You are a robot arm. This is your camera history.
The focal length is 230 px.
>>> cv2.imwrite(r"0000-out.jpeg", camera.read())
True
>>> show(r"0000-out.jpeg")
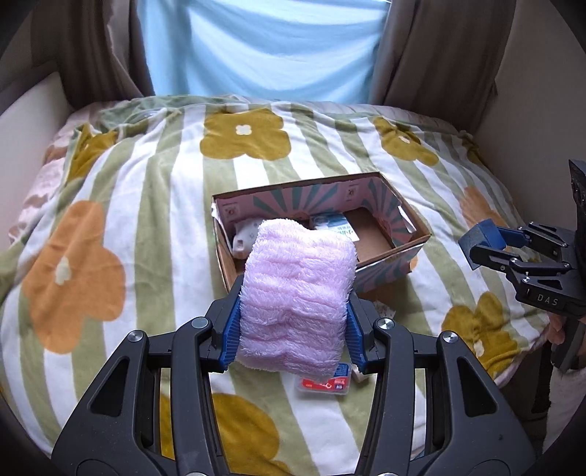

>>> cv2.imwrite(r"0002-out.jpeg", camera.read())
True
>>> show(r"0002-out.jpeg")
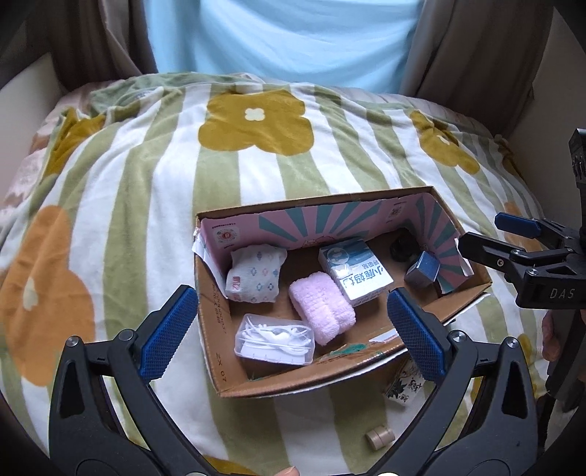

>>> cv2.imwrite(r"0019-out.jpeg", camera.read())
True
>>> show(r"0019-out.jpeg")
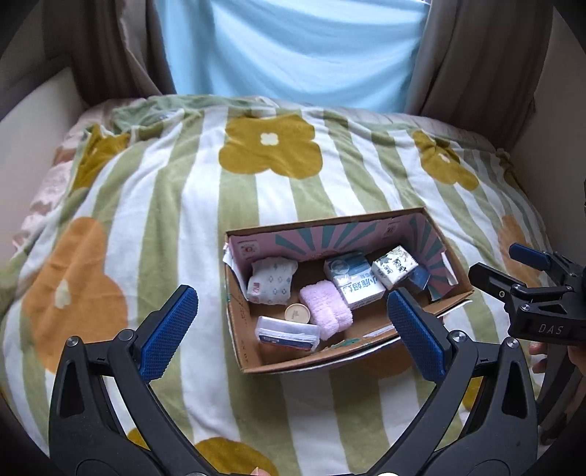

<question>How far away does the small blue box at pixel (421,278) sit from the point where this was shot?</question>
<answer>12.2 inches</answer>
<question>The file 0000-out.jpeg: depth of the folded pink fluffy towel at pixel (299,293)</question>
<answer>3.6 inches</answer>
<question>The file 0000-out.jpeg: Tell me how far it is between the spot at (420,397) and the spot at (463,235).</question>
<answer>11.4 inches</answer>
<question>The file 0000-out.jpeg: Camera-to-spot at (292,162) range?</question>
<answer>21.0 inches</answer>
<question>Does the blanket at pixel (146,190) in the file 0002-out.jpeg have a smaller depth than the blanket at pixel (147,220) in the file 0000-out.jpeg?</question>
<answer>yes</answer>
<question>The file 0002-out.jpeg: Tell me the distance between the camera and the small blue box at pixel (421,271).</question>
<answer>10.4 inches</answer>
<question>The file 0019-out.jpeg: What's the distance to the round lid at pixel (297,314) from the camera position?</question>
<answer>11.1 inches</answer>
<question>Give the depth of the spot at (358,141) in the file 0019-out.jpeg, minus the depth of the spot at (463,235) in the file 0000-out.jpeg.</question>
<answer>16.4 inches</answer>
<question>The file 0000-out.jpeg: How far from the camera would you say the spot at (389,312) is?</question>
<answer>12.9 inches</answer>
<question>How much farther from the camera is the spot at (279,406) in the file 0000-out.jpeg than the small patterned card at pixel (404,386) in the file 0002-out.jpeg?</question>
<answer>1.6 inches</answer>
